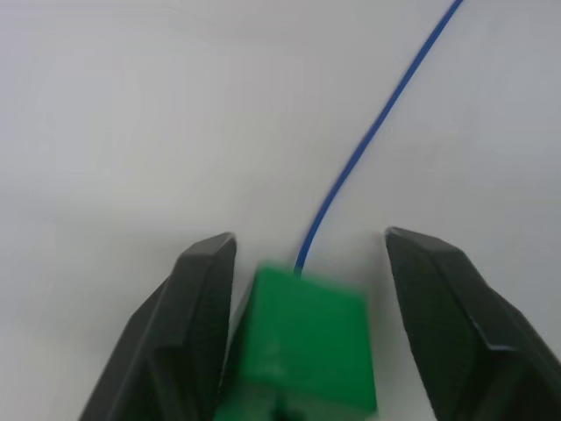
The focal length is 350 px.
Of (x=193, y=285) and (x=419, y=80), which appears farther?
(x=419, y=80)

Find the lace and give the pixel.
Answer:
(369,139)

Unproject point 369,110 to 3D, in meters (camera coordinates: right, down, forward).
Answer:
(0.031, -0.034, 0.119)

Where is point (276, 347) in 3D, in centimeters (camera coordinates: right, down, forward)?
(-0.1, 2.9, 7.2)

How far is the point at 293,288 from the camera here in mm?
83

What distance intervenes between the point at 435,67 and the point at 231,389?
0.12 metres

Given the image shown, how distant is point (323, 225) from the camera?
10.9 centimetres

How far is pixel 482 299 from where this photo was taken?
62 millimetres

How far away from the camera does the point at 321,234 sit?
0.11 m

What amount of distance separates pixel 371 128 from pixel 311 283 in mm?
60

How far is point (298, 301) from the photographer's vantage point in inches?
3.16

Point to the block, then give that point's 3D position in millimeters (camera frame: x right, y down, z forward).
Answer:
[306, 342], at (5, 29, 73)

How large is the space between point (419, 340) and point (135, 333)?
62 millimetres

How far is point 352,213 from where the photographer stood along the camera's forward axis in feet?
0.36

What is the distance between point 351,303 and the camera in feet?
0.28

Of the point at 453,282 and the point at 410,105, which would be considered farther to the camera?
the point at 410,105

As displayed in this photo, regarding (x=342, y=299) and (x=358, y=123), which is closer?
(x=342, y=299)

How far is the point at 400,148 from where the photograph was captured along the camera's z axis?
0.375 feet

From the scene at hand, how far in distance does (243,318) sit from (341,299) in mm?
26
